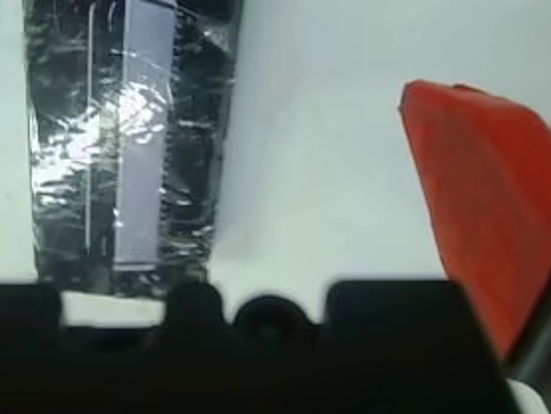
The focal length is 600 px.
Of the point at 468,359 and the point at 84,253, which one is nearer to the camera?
the point at 468,359

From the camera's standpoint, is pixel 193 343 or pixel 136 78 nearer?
pixel 193 343

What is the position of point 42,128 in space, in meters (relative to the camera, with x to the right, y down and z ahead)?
(-0.066, -0.022, 0.164)

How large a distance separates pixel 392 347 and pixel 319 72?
0.457 feet

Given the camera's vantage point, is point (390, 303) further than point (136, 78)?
No

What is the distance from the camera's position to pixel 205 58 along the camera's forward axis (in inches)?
6.03

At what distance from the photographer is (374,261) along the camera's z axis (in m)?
0.226

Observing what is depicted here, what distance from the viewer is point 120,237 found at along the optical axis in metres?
0.186

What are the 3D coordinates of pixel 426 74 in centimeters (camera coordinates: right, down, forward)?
(4.5, -4.0, 18.6)

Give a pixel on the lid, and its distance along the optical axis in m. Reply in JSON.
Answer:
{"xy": [132, 118], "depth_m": 0.162}

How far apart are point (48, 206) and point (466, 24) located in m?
0.135

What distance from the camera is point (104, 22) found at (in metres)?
0.146

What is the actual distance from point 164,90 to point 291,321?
0.113 m

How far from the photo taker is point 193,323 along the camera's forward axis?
0.183 ft

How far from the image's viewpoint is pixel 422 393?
0.173 ft

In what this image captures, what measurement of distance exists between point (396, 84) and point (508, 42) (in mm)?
32

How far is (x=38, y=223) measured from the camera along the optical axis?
18.3 cm

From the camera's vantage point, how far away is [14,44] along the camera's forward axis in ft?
0.581
